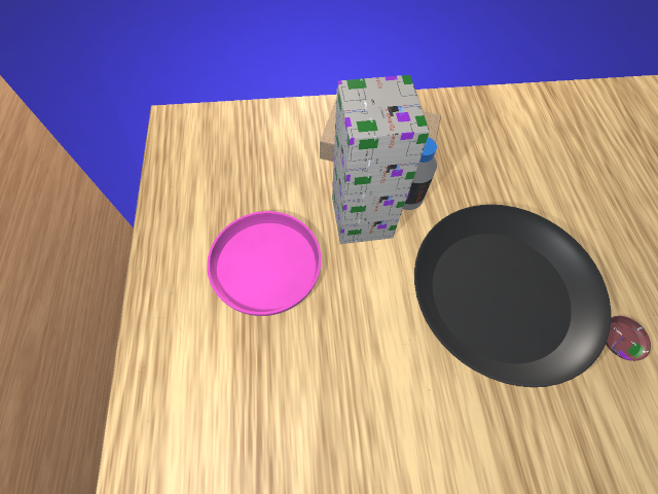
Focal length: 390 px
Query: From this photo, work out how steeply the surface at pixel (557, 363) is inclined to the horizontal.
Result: about 37 deg
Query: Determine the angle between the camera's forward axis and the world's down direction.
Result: about 27 deg
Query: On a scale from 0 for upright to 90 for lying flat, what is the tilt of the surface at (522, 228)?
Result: about 52 deg
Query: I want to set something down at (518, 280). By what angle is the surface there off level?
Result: about 0 deg
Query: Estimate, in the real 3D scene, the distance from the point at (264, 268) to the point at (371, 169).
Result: about 20.1 centimetres
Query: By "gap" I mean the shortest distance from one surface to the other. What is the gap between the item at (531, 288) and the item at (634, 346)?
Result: about 1.5 centimetres
